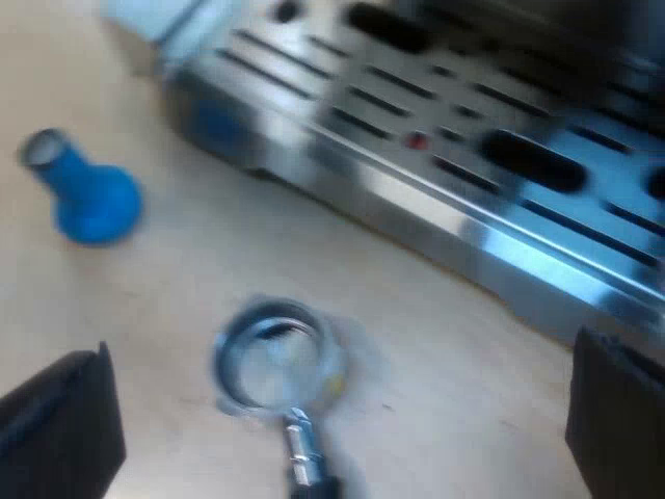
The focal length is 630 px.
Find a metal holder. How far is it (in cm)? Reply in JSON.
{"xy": [280, 359], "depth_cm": 33.5}
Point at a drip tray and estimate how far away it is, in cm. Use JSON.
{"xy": [468, 177], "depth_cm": 30.4}
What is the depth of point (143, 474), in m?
0.320
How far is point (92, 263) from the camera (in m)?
0.372
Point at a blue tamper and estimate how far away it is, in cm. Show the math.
Location: (89, 198)
Opposite edges: (20, 157), (134, 227)
Size in the image = sqrt((134 - 20)^2 + (227 - 157)^2) = 134 px
True size: about 7.5 cm
Distance = focal length * true size / size in the image = 630 * 7.5 / 134 = 35.3 cm
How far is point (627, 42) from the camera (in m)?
0.316
